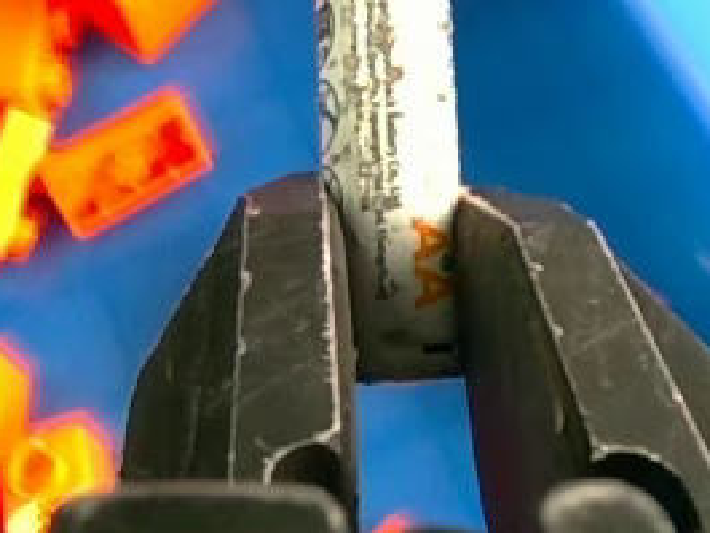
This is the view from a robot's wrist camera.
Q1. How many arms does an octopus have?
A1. Eight

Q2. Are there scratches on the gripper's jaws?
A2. Yes, the jaws have visible scratches and worn edges.

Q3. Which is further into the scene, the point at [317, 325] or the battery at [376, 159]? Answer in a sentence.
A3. Of the pair the point at [317, 325] and the battery at [376, 159], the one farther out is the battery at [376, 159].

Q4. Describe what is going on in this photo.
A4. Two dark, scuffed gripper jaws are on either side of a worn white AA battery. Behind them is a blue surface with several bright orange-red pieces, some of which look like toy bricks, on the left.

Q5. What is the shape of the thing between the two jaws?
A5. A cylinder

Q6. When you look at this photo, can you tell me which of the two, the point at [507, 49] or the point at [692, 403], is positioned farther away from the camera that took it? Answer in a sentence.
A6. Between the point at [507, 49] and the point at [692, 403], the greater distance from the camera belongs to the point at [507, 49].

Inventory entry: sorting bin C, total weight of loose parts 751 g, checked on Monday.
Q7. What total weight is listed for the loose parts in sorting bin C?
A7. 751 g

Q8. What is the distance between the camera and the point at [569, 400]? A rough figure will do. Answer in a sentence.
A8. The distance between the camera and the point at [569, 400] comes out to 7 centimeters.

